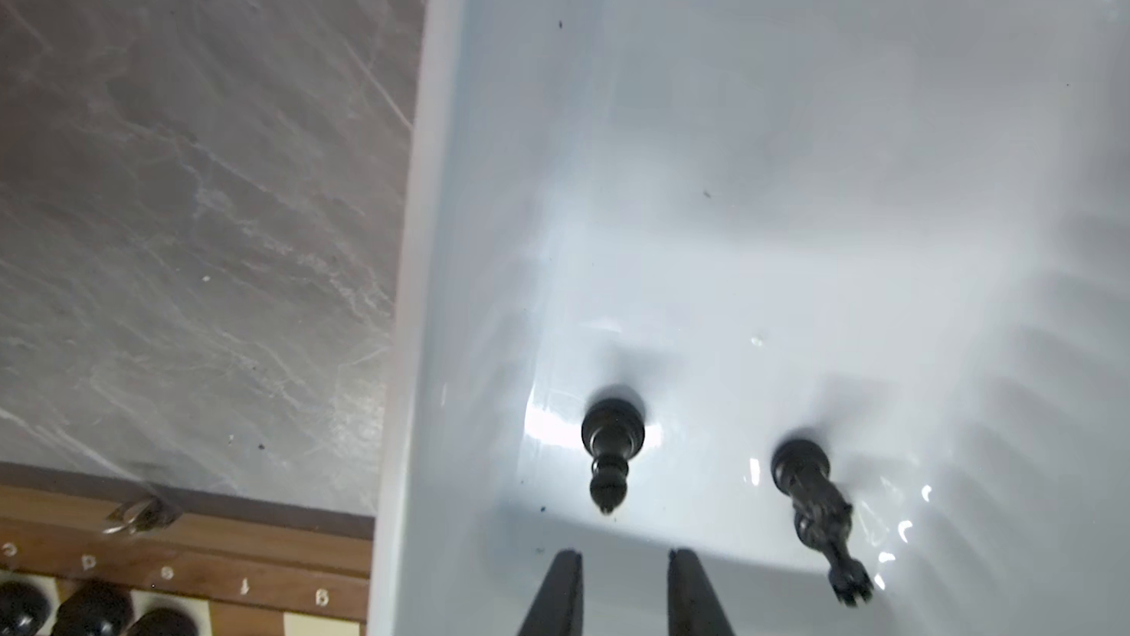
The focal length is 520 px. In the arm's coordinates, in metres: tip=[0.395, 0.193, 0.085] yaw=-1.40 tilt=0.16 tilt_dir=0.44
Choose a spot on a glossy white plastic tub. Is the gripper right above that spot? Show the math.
Glossy white plastic tub: at (894, 138)
Where the gripper would land: (629, 385)
Error right in the picture ~ 0.071 m
Error up in the picture ~ 0.069 m
Picture right, in the arm's axes = (cos(yaw), sin(yaw)) = (cos(-1.40), sin(-1.40)) = (0.170, -0.985)
Picture up, in the arm's axes = (-sin(yaw), cos(yaw)) = (0.985, 0.170)
Move = error right * picture right + error up * picture up = 0.071 * (0.170, -0.985) + 0.069 * (0.985, 0.170) = (0.080, -0.058) m
Goal = tip + move = (0.395, 0.193) + (0.080, -0.058) = (0.475, 0.135) m
Length of the move = sqrt(0.080**2 + (-0.058)**2) = 0.099 m
Lined up (within 0.02 m)? 0.099 >= 0.02, so no
